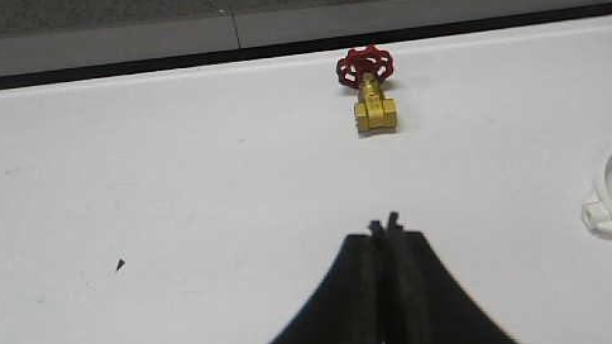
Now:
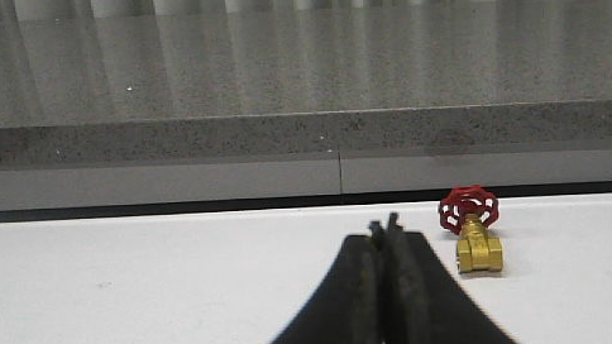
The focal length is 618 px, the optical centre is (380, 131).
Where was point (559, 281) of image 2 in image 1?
[446, 133]
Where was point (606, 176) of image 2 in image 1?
[495, 13]
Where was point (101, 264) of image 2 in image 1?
[2, 148]
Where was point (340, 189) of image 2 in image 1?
[236, 45]
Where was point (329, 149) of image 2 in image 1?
[220, 10]
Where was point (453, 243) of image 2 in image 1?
[351, 100]
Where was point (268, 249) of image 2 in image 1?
[172, 119]
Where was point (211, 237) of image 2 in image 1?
[111, 108]
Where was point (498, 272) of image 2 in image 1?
[393, 129]
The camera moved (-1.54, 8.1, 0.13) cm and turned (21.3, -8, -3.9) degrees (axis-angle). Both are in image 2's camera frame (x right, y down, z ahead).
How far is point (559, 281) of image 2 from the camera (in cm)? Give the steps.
Match in image 1: (446, 133)
Lens distortion: small
Without the rotation = (446, 133) rotated by (-21.3, 8, 3.9) degrees = (536, 386)
Parallax in y = 386 - 281 = 105 px
Pixels from centre = 386 - 131 = 255 px
Depth = (focal length × move down - pixels from centre × move ahead) / parallax = (618 × 8.1 - 255 × 0.13) / 105 = (5005.8 - 33.15) / 105 = 4972.65 / 105 = 47.4 cm
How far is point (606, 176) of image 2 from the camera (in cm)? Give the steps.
Match in image 1: (495, 13)
Lens distortion: small
Without the rotation = (495, 13) rotated by (-21.3, 8, 3.9) degrees = (588, 257)
Parallax in y = 257 - 176 = 81 px
Pixels from centre = 257 - 131 = 126 px
Depth = (focal length × move down - pixels from centre × move ahead) / parallax = (618 × 8.1 - 126 × 0.13) / 81 = (5005.8 - 16.38) / 81 = 4989.42 / 81 = 61.6 cm
